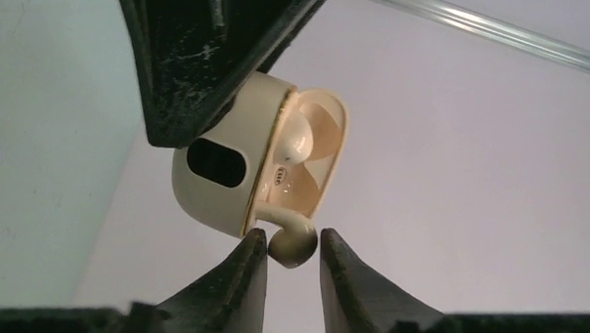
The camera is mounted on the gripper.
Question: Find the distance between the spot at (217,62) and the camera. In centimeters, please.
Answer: 11.0 centimeters

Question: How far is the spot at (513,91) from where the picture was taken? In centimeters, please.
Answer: 86.2 centimeters

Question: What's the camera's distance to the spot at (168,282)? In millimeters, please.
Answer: 727 millimeters

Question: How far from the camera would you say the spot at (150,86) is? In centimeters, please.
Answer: 11.4 centimeters

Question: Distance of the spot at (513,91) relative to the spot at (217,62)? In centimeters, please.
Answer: 89.3 centimeters

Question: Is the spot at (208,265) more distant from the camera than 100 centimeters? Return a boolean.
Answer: False

